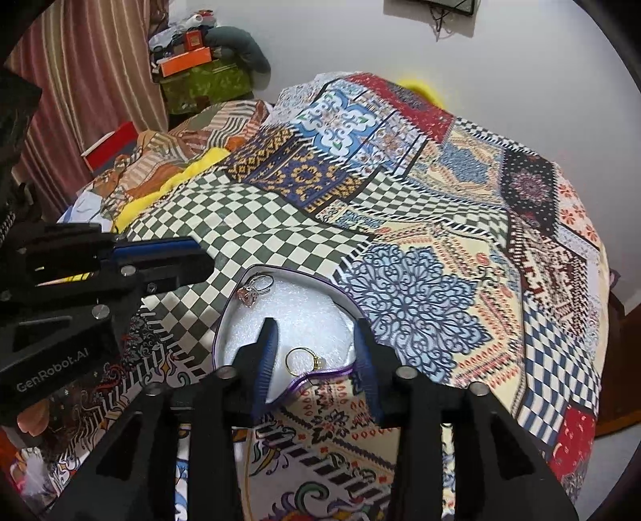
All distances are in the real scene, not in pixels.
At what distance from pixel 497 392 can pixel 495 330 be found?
51 millimetres

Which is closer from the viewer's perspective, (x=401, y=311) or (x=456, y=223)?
(x=401, y=311)

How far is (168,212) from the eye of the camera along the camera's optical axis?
9.84 inches

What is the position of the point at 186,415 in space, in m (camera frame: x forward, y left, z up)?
(0.063, 0.042, -0.050)

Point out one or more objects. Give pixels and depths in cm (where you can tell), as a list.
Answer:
- thin gold ring (304, 360)
- heart-shaped jewelry box (341, 294): 16.1 cm
- white wall (320, 36)
- silver ring (256, 287)

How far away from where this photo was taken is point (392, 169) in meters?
0.357

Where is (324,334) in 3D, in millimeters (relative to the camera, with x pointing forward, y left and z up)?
(153, -8, -44)

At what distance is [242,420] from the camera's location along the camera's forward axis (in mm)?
64

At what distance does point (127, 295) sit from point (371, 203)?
0.954ft

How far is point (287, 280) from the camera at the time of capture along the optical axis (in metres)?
0.179

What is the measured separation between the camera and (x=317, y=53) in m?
0.974

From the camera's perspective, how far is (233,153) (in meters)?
0.396

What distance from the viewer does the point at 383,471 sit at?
96 millimetres

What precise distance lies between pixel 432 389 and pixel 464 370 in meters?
0.097

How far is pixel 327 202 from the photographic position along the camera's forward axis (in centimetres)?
29.9

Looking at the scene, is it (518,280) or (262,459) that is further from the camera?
(518,280)

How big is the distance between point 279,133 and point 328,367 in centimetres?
33.2

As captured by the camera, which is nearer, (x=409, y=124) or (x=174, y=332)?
(x=174, y=332)
